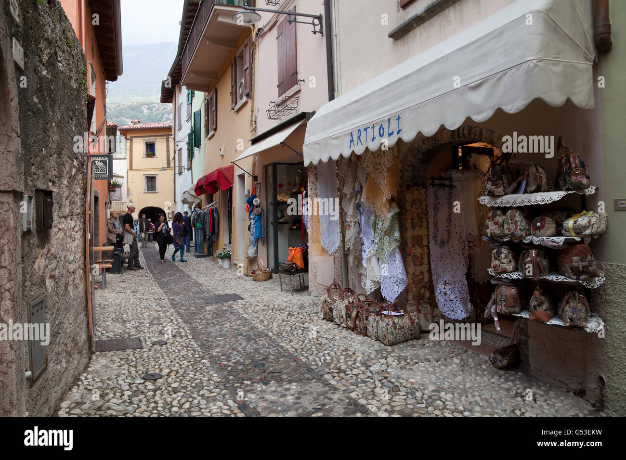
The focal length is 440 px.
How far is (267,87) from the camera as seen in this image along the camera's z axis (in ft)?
32.9

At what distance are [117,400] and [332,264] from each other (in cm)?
450

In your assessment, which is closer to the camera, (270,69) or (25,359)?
(25,359)

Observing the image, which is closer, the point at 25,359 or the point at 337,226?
the point at 25,359

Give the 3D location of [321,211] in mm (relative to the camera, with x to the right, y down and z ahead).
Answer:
(128, -259, 6270)

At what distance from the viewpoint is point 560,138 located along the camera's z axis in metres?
3.36

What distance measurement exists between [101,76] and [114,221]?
6.65 metres

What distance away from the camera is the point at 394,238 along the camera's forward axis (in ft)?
17.0

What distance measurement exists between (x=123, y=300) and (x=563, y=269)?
7.03 m

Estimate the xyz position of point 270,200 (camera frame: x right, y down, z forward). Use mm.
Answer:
(-978, -676, 10141)

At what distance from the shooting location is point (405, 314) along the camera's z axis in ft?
16.7

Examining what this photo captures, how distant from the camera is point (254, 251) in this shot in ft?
34.7

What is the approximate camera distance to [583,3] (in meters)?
3.19

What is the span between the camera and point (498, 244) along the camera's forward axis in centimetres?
363

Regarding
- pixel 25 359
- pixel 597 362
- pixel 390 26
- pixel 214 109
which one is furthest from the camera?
pixel 214 109

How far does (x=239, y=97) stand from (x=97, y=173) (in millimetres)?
4713

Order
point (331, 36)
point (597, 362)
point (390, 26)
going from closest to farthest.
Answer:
point (597, 362) < point (390, 26) < point (331, 36)

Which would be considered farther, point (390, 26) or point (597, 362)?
point (390, 26)

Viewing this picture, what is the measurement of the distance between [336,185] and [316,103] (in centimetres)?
229

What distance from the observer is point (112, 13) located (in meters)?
11.9

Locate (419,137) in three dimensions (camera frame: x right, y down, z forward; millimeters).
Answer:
(1219, -1054, 4992)

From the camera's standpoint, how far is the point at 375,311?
18.2 feet
